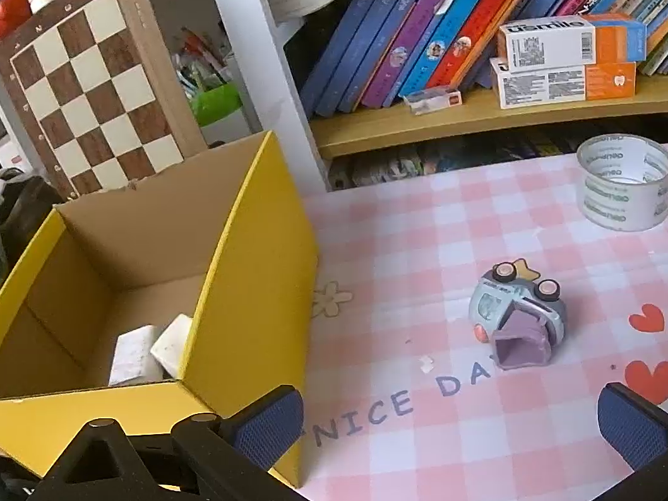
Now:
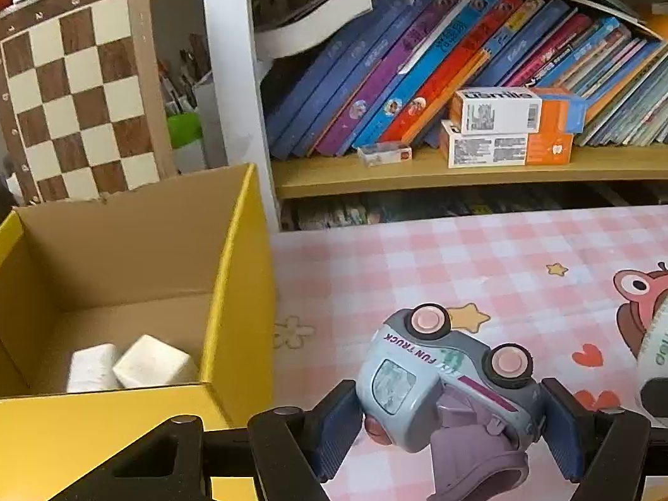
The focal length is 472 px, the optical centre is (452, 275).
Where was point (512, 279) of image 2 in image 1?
[569, 229]
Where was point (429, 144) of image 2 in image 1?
[481, 85]
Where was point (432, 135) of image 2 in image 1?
[483, 76]
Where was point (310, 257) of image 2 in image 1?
[356, 217]
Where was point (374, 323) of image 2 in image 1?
[417, 285]
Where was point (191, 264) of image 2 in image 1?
hidden
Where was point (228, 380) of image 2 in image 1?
[220, 370]
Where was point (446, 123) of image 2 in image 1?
[494, 62]
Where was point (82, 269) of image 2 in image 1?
[127, 253]
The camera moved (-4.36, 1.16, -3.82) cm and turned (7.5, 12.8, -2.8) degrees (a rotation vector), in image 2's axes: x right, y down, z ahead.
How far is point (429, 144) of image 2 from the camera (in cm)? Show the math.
Match in image 1: (481, 85)
Lens distortion: too large to triangulate
Depth by eye ≈ 54.2 cm
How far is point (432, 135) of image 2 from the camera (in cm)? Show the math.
Match in image 1: (483, 76)
Lens distortion: too large to triangulate
Depth by eye ≈ 53.3 cm
